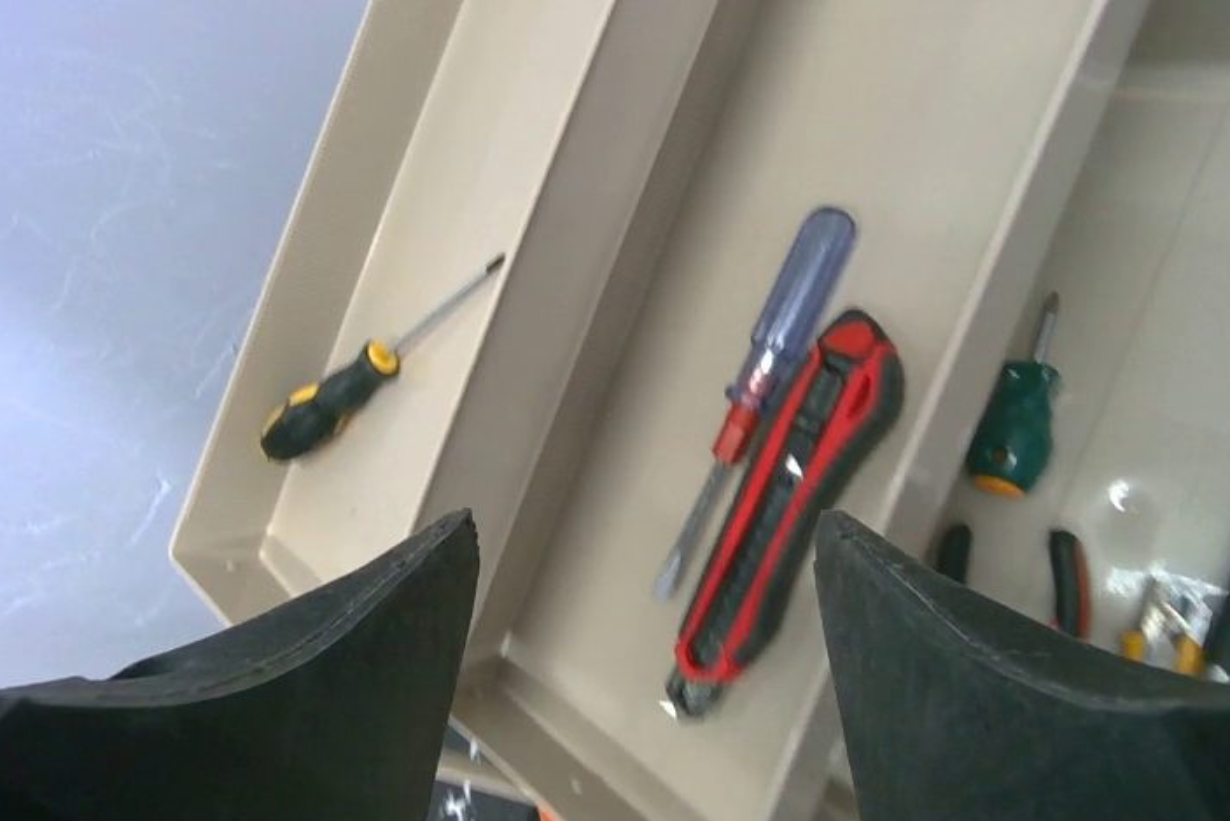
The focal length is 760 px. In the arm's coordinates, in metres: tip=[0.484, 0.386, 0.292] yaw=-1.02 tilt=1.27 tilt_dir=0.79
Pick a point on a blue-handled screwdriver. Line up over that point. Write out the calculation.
Blue-handled screwdriver: at (760, 377)
Going straight down, the gripper lands at: (890, 584)
Offset right in the image ~ -0.035 m
Offset up in the image ~ 0.078 m
Image right, in the arm's axes = (cos(yaw), sin(yaw)) = (cos(-1.02), sin(-1.02)) = (0.523, -0.852)
Image up, in the arm's axes = (-sin(yaw), cos(yaw)) = (0.852, 0.523)
Move = offset right * image right + offset up * image up = -0.035 * (0.523, -0.852) + 0.078 * (0.852, 0.523) = (0.048, 0.071) m
Target = tip + move = (0.484, 0.386) + (0.048, 0.071) = (0.532, 0.457) m
Length of the move = sqrt(0.048**2 + 0.071**2) = 0.086 m
Lined up to begin with (within 0.02 m)? 0.086 >= 0.02, so no
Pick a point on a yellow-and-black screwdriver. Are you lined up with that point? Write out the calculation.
Yellow-and-black screwdriver: at (357, 377)
Going straight down, the gripper lands at: (890, 584)
Offset right in the image ~ -0.200 m
Offset up in the image ~ 0.098 m
Image right, in the arm's axes = (cos(yaw), sin(yaw)) = (cos(-1.02), sin(-1.02)) = (0.523, -0.852)
Image up, in the arm's axes = (-sin(yaw), cos(yaw)) = (0.852, 0.523)
Move = offset right * image right + offset up * image up = -0.200 * (0.523, -0.852) + 0.098 * (0.852, 0.523) = (-0.021, 0.222) m
Target = tip + move = (0.484, 0.386) + (-0.021, 0.222) = (0.463, 0.608) m
Length of the move = sqrt((-0.021)**2 + 0.222**2) = 0.223 m
Lined up (within 0.02 m)? 0.223 >= 0.02, so no
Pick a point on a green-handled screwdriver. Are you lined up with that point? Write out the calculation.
Green-handled screwdriver: at (1008, 421)
Going straight down, the gripper lands at: (890, 584)
Offset right in the image ~ 0.027 m
Offset up in the image ~ 0.077 m
Image right, in the arm's axes = (cos(yaw), sin(yaw)) = (cos(-1.02), sin(-1.02)) = (0.523, -0.852)
Image up, in the arm's axes = (-sin(yaw), cos(yaw)) = (0.852, 0.523)
Move = offset right * image right + offset up * image up = 0.027 * (0.523, -0.852) + 0.077 * (0.852, 0.523) = (0.080, 0.017) m
Target = tip + move = (0.484, 0.386) + (0.080, 0.017) = (0.564, 0.403) m
Length of the move = sqrt(0.080**2 + 0.017**2) = 0.082 m
Lined up (within 0.02 m)? 0.082 >= 0.02, so no
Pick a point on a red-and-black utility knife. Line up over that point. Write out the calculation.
Red-and-black utility knife: at (791, 508)
Going straight down, the gripper lands at: (890, 584)
Offset right in the image ~ -0.028 m
Offset up in the image ~ 0.028 m
Image right, in the arm's axes = (cos(yaw), sin(yaw)) = (cos(-1.02), sin(-1.02)) = (0.523, -0.852)
Image up, in the arm's axes = (-sin(yaw), cos(yaw)) = (0.852, 0.523)
Move = offset right * image right + offset up * image up = -0.028 * (0.523, -0.852) + 0.028 * (0.852, 0.523) = (0.009, 0.038) m
Target = tip + move = (0.484, 0.386) + (0.009, 0.038) = (0.493, 0.424) m
Length of the move = sqrt(0.009**2 + 0.038**2) = 0.039 m
Lined up to begin with (within 0.02 m)? 0.039 >= 0.02, so no
